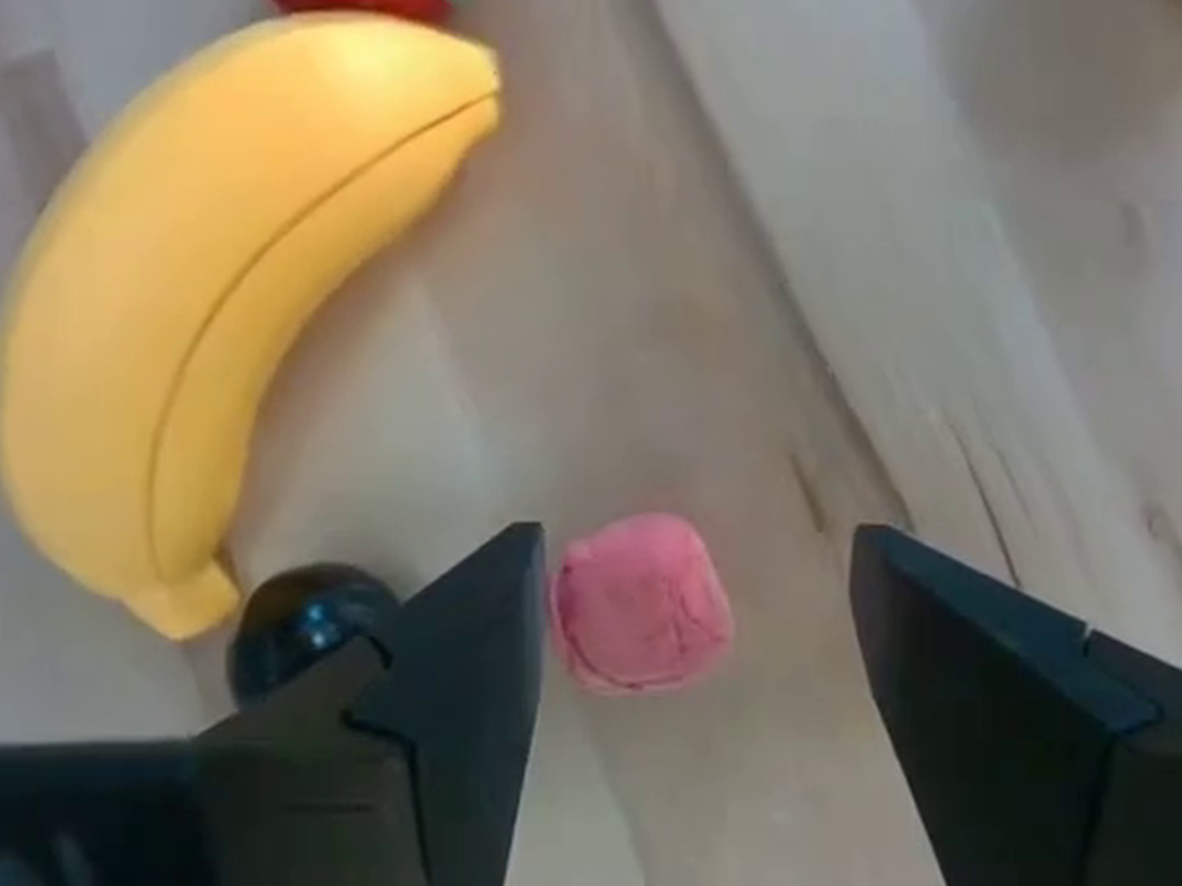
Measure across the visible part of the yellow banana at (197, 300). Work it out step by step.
True span ≈ 8.3 cm
Opposite edges: (56, 563), (351, 17)
Span in the image = √((351 − 56)² + (563 − 17)²) = 621 px
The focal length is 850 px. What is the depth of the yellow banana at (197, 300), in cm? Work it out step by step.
Distance = focal length × true span ÷ span in the image = 850 × 8.3 ÷ 621 = 11.4 cm
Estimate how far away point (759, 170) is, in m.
0.133
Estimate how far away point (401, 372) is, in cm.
13.4
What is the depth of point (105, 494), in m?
0.110
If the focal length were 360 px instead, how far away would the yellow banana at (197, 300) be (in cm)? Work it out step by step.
Distance = focal length × true span ÷ span in the image = 360 × 8.3 ÷ 621 = 4.8 cm
